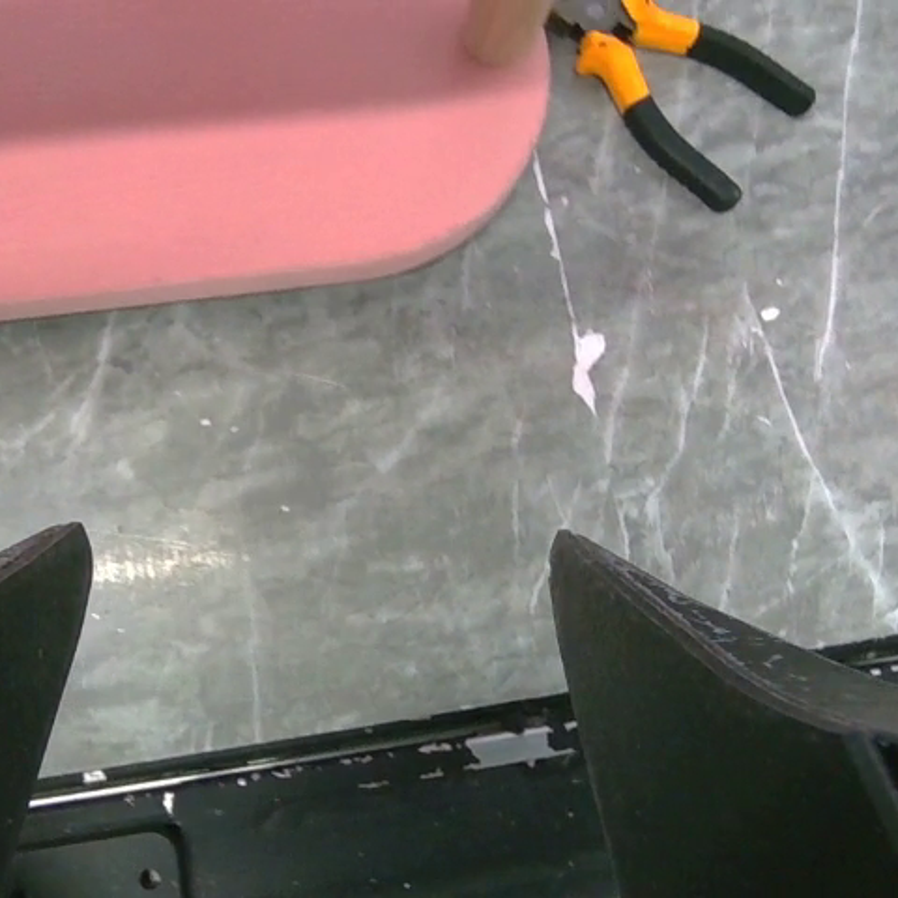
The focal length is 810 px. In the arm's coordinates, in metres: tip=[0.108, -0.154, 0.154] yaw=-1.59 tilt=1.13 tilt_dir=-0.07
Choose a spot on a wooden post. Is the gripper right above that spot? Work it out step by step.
Wooden post: at (498, 42)
Spot straight below the gripper: (284, 598)
Error right in the picture: about 0.072 m
Error up in the picture: about 0.206 m
Picture right, in the arm's axes = (cos(yaw), sin(yaw)) = (cos(-1.59), sin(-1.59)) = (-0.019, -1.000)
Picture up, in the arm's axes = (-sin(yaw), cos(yaw)) = (1.000, -0.019)
Move = error right * picture right + error up * picture up = 0.072 * (-0.019, -1.000) + 0.206 * (1.000, -0.019) = (0.205, -0.076) m
Target = tip + move = (0.108, -0.154) + (0.205, -0.076) = (0.313, -0.230) m
Distance to move = sqrt(0.205^2 + (-0.076)^2) = 0.219 m
Lined up (within 0.02 m)? 0.219 >= 0.02, so no
